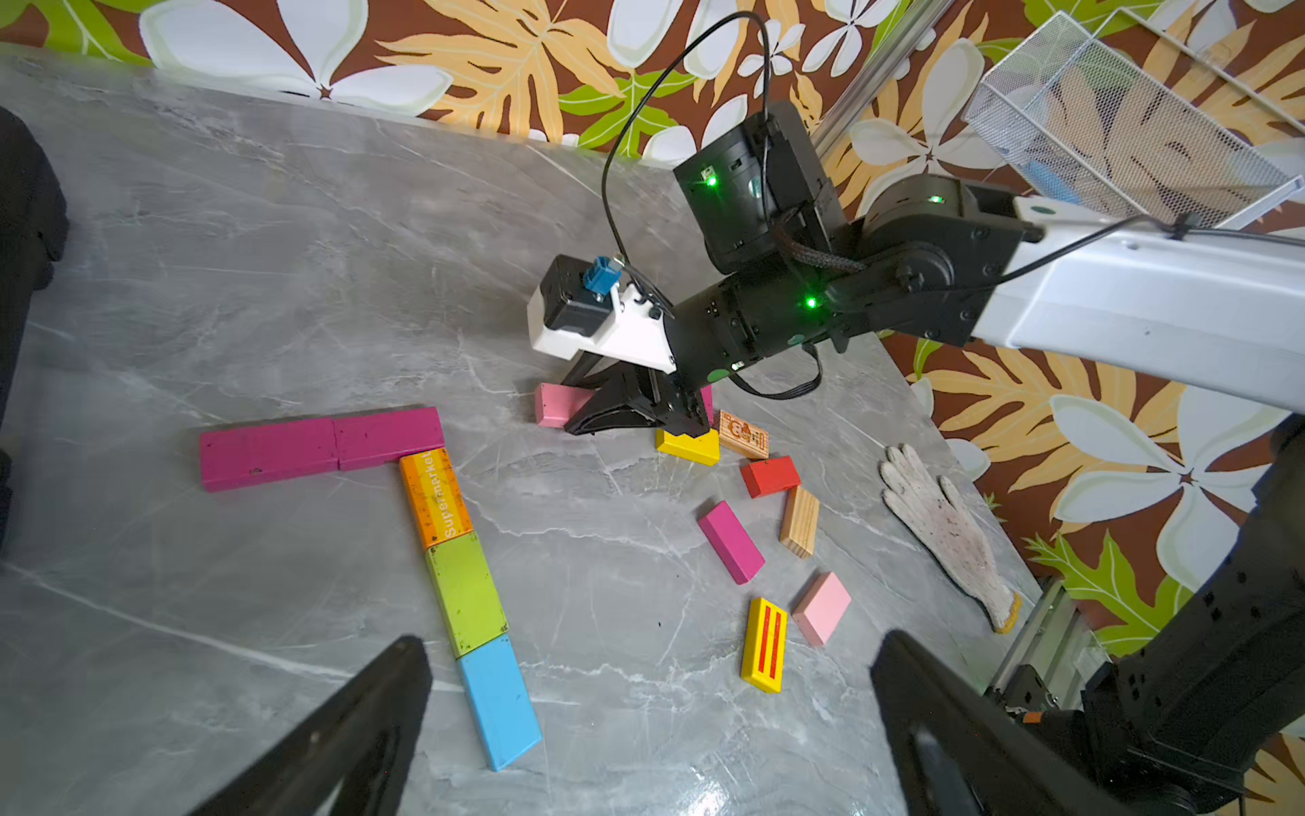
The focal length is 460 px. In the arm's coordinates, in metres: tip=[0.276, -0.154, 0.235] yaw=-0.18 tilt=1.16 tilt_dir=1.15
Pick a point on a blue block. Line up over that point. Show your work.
Blue block: pixel (497, 700)
Where the gripper would land: (455, 725)
Gap right in the picture ≈ 0.018 m
Gap up in the picture ≈ 0.010 m
Picture right, in the arm's axes = (cos(yaw), sin(yaw)) = (cos(-0.18), sin(-0.18)) = (0.984, -0.179)
Picture up, in the arm's axes = (-sin(yaw), cos(yaw)) = (0.179, 0.984)
Move = gap right × picture right + gap up × picture up = 0.018 × (0.984, -0.179) + 0.010 × (0.179, 0.984) = (0.020, 0.007) m
New position = tip + move = (0.276, -0.154) + (0.020, 0.007) = (0.296, -0.147) m
Distance to move = √(0.020² + 0.007²) = 0.021 m
Lined up before the move (within 0.02 m)? 0.021 ≥ 0.02, so no
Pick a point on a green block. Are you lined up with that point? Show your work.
Green block: pixel (466, 593)
Where the gripper would land: (455, 725)
Gap right in the picture ≈ -0.010 m, ignoring height (the point only appears right of the landing spot because of the viewpoint)
Gap up in the picture ≈ 0.060 m
Picture right, in the arm's axes = (cos(yaw), sin(yaw)) = (cos(-0.18), sin(-0.18)) = (0.984, -0.179)
Picture up, in the arm's axes = (-sin(yaw), cos(yaw)) = (0.179, 0.984)
Move = gap right × picture right + gap up × picture up = -0.010 × (0.984, -0.179) + 0.060 × (0.179, 0.984) = (0.001, 0.061) m
New position = tip + move = (0.276, -0.154) + (0.001, 0.061) = (0.277, -0.093) m
Distance to move = √(0.001² + 0.061²) = 0.061 m
Lined up (within 0.02 m)? 0.061 ≥ 0.02, so no
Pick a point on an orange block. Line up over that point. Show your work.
Orange block: pixel (435, 497)
Where the gripper would land: (455, 725)
Gap right in the picture ≈ -0.042 m
Gap up in the picture ≈ 0.111 m
Picture right, in the arm's axes = (cos(yaw), sin(yaw)) = (cos(-0.18), sin(-0.18)) = (0.984, -0.179)
Picture up, in the arm's axes = (-sin(yaw), cos(yaw)) = (0.179, 0.984)
Move = gap right × picture right + gap up × picture up = -0.042 × (0.984, -0.179) + 0.111 × (0.179, 0.984) = (-0.021, 0.117) m
New position = tip + move = (0.276, -0.154) + (-0.021, 0.117) = (0.255, -0.037) m
Distance to move = √((-0.021)² + 0.117²) = 0.119 m
Lined up before the move (within 0.02 m)? 0.119 ≥ 0.02, so no
